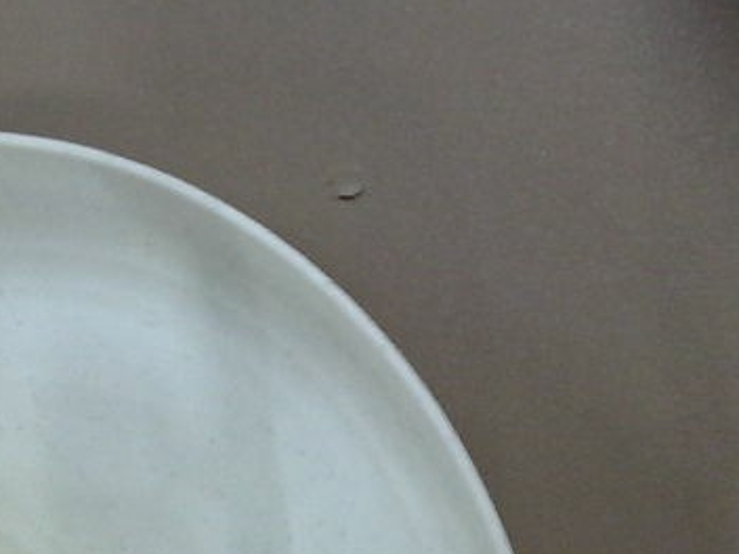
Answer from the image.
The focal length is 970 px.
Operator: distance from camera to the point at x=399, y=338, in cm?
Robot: about 17.7 cm
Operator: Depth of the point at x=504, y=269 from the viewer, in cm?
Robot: about 17.2 cm
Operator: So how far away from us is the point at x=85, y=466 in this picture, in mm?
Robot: about 187 mm
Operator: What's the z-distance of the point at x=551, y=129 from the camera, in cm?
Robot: about 17.1 cm
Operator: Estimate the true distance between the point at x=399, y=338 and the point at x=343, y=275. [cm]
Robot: about 1.6 cm
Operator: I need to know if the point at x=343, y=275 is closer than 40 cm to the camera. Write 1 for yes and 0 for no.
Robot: 1
